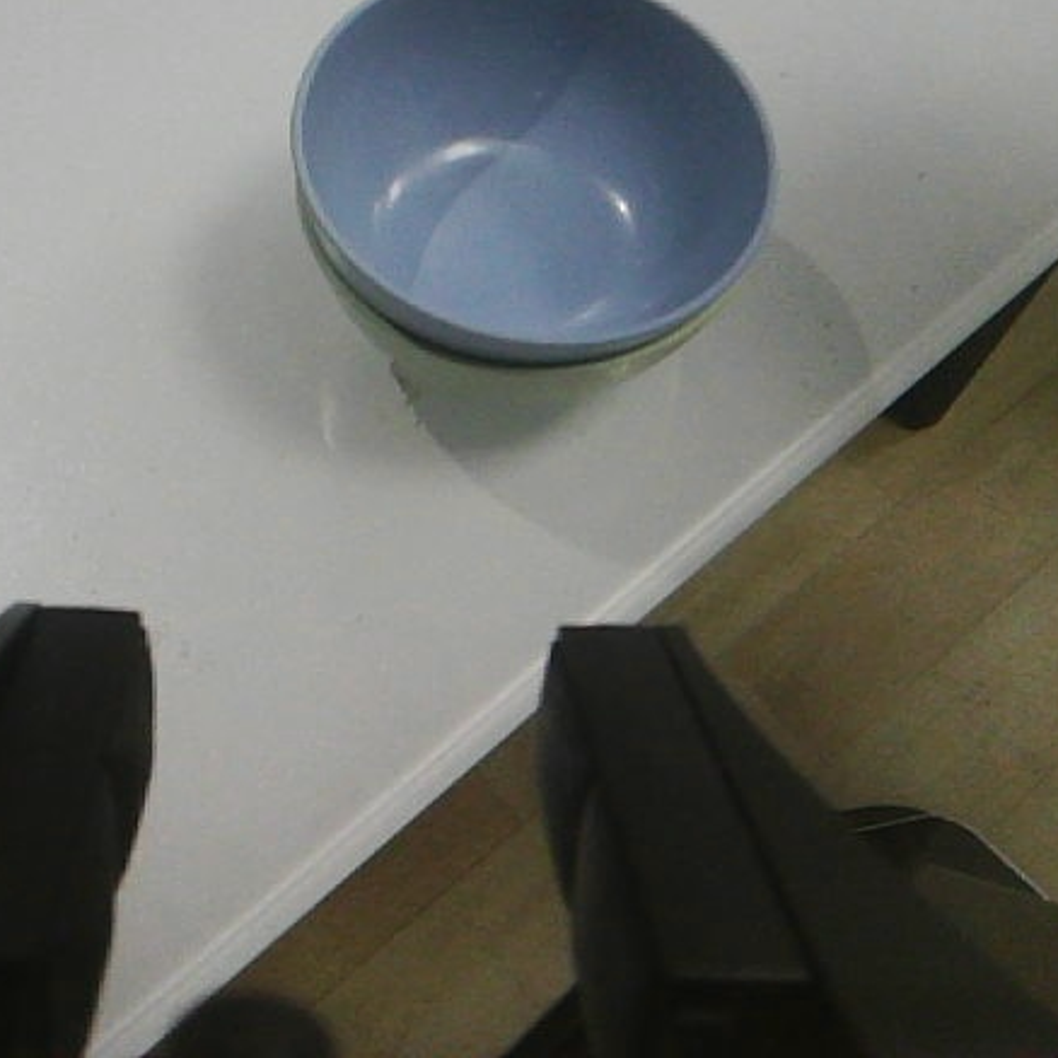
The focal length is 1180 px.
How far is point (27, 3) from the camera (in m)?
0.453
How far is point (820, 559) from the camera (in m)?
1.170
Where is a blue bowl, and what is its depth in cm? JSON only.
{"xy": [535, 163], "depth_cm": 38.6}
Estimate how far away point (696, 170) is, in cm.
35.3
